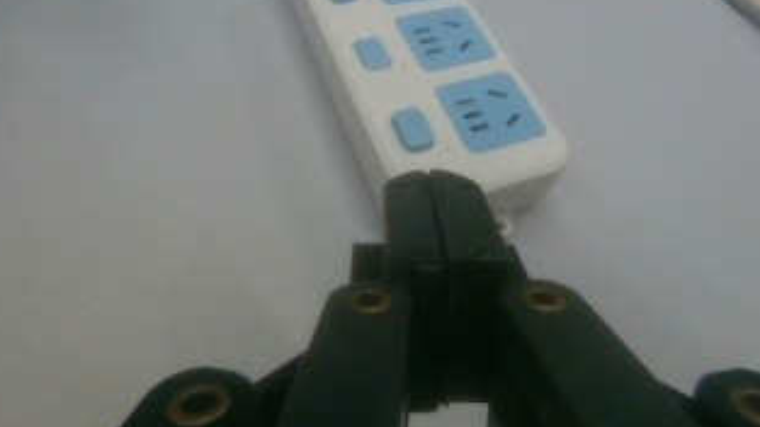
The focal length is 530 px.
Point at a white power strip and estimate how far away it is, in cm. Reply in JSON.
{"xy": [440, 110], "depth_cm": 20.3}
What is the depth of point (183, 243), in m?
0.197
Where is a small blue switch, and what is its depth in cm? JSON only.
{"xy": [411, 124], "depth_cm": 19.6}
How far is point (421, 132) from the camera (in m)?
0.195
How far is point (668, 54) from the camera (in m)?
0.278
